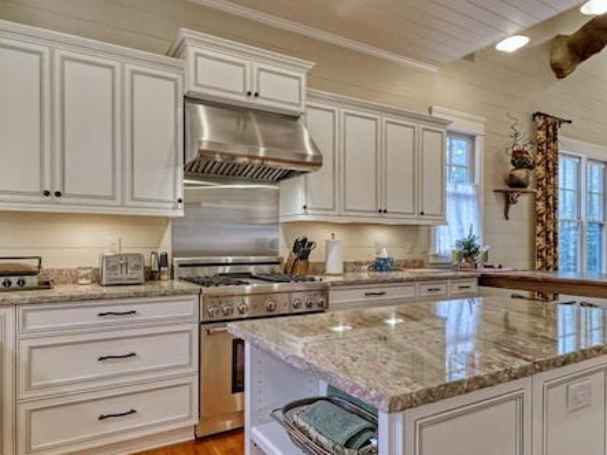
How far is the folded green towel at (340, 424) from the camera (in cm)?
104.4
